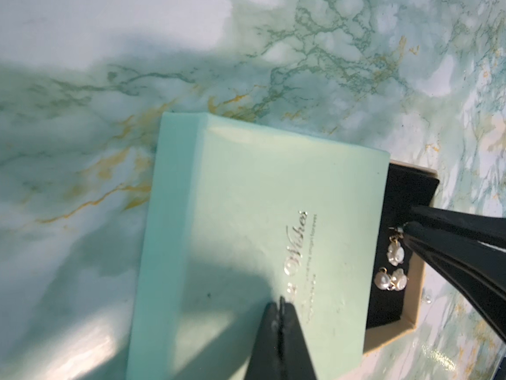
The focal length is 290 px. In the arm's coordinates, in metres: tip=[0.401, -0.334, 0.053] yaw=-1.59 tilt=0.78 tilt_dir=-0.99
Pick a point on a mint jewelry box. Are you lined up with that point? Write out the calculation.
Mint jewelry box: pixel (250, 223)
Where the gripper would land if it went straight down: (214, 280)
Error right in the image: about -0.007 m (measured in the arm's xy plane; from this camera angle, the point appears right of the landing spot)
Error up in the image: about 0.032 m
Image right, in the arm's axes = (cos(yaw), sin(yaw)) = (cos(-1.59), sin(-1.59)) = (-0.019, -1.000)
Image up, in the arm's axes = (-sin(yaw), cos(yaw)) = (1.000, -0.019)
Move = error right * image right + error up * image up = -0.007 * (-0.019, -1.000) + 0.032 * (1.000, -0.019) = (0.032, 0.006) m
New position = tip + move = (0.401, -0.334) + (0.032, 0.006) = (0.433, -0.328) m
Distance to move = sqrt(0.032^2 + 0.006^2) = 0.033 m
Lined up (within 0.02 m)? 0.033 >= 0.02, so no
